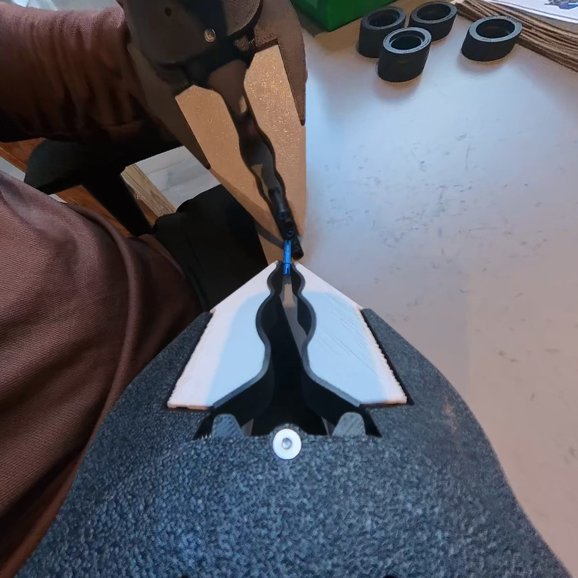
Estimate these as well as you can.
The camera's distance to the black beam at pixel 286,219 comes out to 15.4 cm.
Of the booklet at pixel 557,11 and the green box at pixel 337,12, the one farther from the camera is the green box.
Out of the spot at 395,123 and the small blue pin at pixel 286,257, the one further from the camera is the spot at 395,123.
Straight-line distance, the booklet at pixel 557,11 to the green box at pixel 337,12: 20.0 cm.
The camera is separated from the spot at 404,51 by 21.5 cm.
